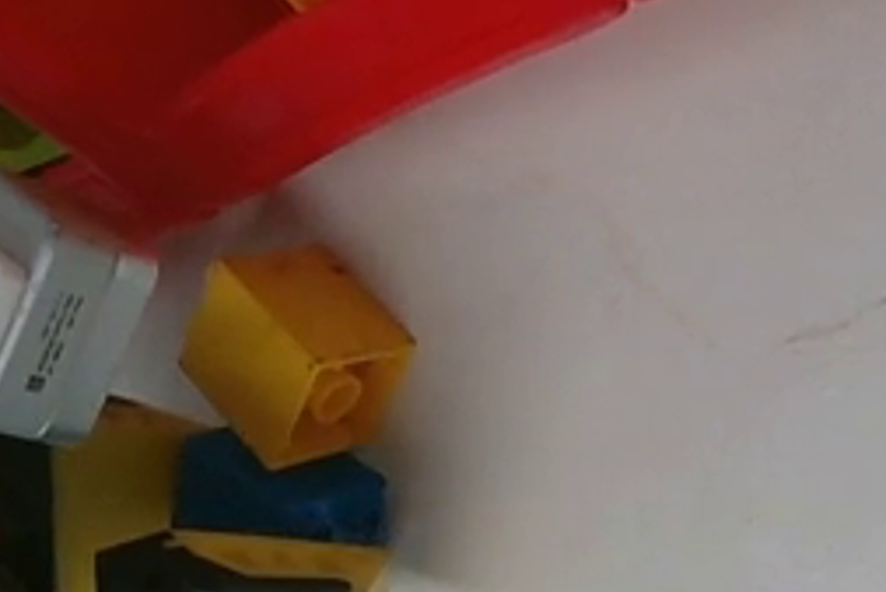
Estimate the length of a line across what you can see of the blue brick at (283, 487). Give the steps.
Actual span: about 4.8 cm
Opposite edges: (181, 478), (387, 497)
Apparent span = sqrt((387 - 181)^2 + (497 - 478)^2) = 207 px
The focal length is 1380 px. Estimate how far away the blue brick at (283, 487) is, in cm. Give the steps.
Distance = focal length * actual span / apparent span = 1380 * 4.8 / 207 = 32.0 cm
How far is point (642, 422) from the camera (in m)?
0.283
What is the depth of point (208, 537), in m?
0.285
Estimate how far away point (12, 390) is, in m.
0.247
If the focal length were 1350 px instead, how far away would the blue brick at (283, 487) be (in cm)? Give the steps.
Distance = focal length * actual span / apparent span = 1350 * 4.8 / 207 = 31.3 cm
